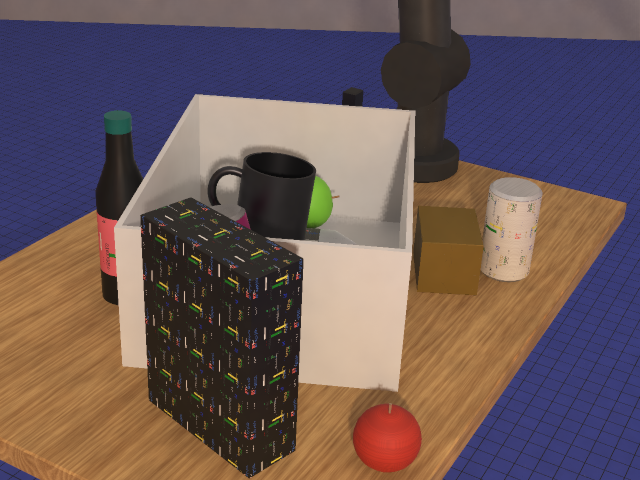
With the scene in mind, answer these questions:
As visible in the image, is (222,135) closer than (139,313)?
No

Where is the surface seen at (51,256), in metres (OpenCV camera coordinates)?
(-0.348, 0.021, 1.275)

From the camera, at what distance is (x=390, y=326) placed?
1.015 m

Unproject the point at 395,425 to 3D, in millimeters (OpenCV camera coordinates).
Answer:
(70, 172, 912)

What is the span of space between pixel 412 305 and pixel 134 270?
36.5cm

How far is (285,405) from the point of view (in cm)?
92.0

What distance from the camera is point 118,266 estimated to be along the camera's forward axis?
3.319 ft

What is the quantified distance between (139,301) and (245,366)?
0.685ft

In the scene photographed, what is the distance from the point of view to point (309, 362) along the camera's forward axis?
104.5 cm

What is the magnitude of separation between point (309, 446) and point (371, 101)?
2964 millimetres

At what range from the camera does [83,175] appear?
311.4 centimetres

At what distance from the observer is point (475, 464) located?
6.521 feet

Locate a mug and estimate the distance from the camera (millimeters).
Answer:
(272, 195), 1105 millimeters

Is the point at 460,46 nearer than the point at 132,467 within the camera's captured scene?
No

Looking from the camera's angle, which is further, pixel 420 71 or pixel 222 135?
pixel 420 71

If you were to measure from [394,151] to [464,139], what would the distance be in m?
2.230

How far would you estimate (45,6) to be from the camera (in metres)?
4.558

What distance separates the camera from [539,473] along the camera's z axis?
197.2 cm
